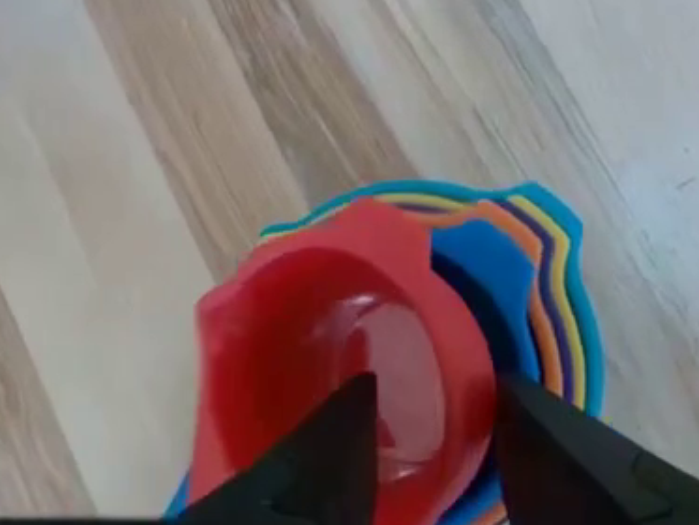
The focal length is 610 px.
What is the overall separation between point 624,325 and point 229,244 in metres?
0.130

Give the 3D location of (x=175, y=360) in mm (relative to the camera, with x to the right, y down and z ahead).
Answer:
(-62, 36, 221)

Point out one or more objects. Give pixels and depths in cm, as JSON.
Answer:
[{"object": "pink cup", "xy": [317, 368], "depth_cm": 13.2}]

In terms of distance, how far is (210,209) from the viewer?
21.7cm

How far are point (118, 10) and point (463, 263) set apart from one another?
0.593ft

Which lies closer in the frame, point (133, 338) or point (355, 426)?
point (355, 426)

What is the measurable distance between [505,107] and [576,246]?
0.071m

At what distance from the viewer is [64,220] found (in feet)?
0.786

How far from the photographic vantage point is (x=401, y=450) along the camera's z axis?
121mm

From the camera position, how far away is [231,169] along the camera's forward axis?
0.705ft

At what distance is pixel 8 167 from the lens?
25.0cm

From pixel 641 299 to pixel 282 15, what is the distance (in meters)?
0.147

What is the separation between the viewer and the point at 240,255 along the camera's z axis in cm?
21.2

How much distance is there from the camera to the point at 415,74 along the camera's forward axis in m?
0.193

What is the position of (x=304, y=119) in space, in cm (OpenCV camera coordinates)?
(-1.5, -4.7, 20.6)

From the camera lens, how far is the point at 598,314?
17.2 centimetres

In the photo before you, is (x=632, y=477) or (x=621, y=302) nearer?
(x=632, y=477)

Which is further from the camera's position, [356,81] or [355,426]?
[356,81]
